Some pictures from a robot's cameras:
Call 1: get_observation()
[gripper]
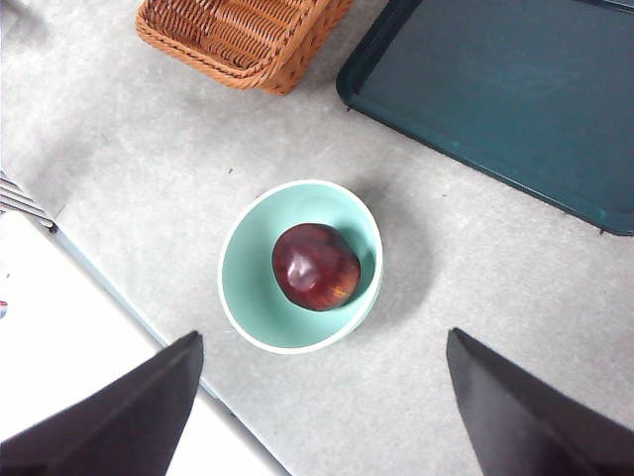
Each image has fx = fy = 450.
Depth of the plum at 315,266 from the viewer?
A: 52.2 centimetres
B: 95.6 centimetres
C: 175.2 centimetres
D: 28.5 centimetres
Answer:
D: 28.5 centimetres
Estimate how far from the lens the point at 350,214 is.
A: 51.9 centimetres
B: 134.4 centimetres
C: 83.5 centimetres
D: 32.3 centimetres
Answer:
D: 32.3 centimetres
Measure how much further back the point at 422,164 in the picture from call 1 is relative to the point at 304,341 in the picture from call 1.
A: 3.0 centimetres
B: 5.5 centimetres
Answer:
B: 5.5 centimetres
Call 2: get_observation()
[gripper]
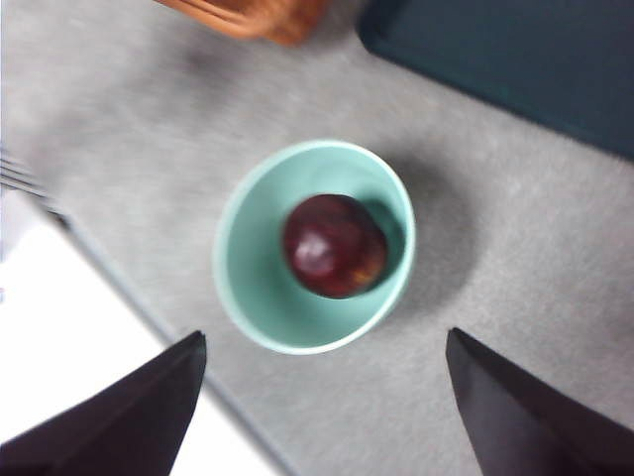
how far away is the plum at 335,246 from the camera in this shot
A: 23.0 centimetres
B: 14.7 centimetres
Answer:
A: 23.0 centimetres
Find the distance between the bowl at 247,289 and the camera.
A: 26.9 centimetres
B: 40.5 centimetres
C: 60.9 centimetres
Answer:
A: 26.9 centimetres
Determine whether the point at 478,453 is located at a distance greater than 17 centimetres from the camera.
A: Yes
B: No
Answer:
B: No
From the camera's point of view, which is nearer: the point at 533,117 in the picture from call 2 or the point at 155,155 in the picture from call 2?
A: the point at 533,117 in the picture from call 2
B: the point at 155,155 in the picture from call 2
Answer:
A: the point at 533,117 in the picture from call 2
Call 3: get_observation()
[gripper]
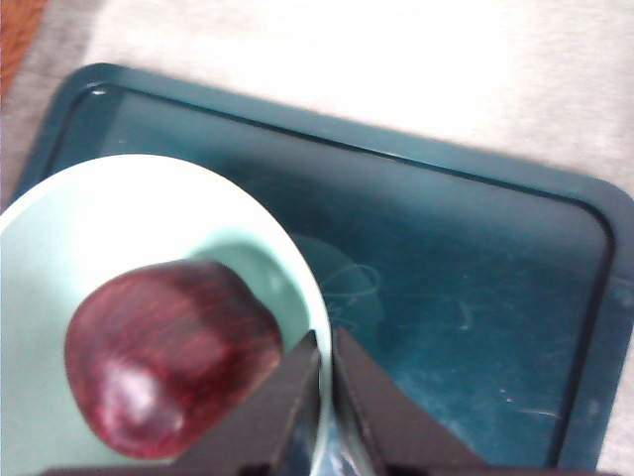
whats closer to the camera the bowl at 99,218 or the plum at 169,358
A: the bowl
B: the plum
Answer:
B: the plum
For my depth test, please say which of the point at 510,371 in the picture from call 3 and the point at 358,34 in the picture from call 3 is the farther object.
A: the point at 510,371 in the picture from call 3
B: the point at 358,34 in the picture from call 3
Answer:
B: the point at 358,34 in the picture from call 3
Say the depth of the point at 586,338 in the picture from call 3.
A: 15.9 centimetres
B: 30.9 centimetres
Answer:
A: 15.9 centimetres
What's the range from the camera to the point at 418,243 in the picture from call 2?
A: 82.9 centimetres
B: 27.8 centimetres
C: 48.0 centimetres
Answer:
B: 27.8 centimetres
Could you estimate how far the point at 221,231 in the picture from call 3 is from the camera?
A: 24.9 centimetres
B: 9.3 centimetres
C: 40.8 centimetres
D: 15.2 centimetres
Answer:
D: 15.2 centimetres
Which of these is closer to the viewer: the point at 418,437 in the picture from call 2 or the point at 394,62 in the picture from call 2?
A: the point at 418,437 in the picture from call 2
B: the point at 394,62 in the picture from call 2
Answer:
A: the point at 418,437 in the picture from call 2
